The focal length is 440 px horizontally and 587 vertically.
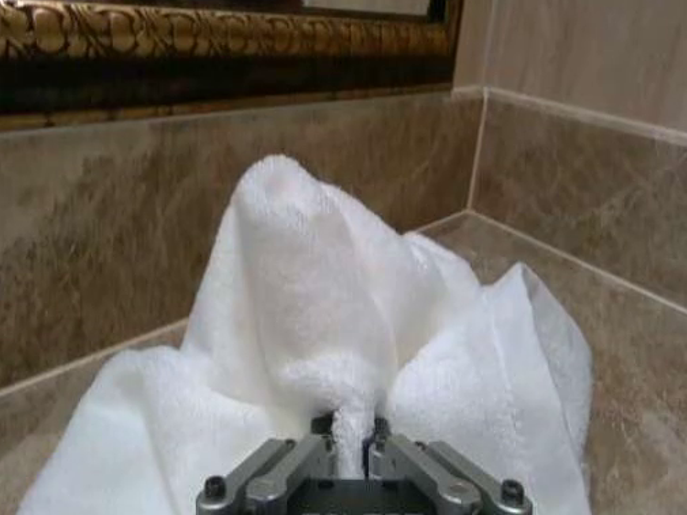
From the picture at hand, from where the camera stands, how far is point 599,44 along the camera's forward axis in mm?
485

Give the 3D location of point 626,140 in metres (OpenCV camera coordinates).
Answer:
(0.286, -0.088, 0.467)

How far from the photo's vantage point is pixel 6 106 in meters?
0.23

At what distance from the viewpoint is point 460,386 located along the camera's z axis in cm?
20.6

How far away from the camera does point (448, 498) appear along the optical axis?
12.6 centimetres

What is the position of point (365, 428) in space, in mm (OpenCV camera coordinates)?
(9, 55, 189)

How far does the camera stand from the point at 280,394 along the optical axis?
0.20 metres

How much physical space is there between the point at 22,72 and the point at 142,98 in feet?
0.22

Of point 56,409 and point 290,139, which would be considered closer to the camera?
point 56,409

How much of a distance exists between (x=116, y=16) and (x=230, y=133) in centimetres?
10.0

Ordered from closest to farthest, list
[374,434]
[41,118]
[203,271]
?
[374,434] < [41,118] < [203,271]

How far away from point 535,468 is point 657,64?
1.334 feet

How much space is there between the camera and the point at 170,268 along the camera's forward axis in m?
0.33

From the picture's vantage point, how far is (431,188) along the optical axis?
536 mm

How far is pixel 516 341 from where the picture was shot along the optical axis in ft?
0.71

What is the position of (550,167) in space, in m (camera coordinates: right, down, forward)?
(0.236, -0.076, 0.524)

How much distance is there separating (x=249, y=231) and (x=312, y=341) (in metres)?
0.05

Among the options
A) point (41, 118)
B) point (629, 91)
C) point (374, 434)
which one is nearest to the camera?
point (374, 434)

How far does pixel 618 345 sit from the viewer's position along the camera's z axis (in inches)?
15.53

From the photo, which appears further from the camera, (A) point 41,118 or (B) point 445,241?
(B) point 445,241

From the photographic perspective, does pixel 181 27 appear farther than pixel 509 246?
No

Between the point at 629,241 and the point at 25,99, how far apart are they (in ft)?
1.74

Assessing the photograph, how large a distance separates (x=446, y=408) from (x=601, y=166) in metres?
0.38
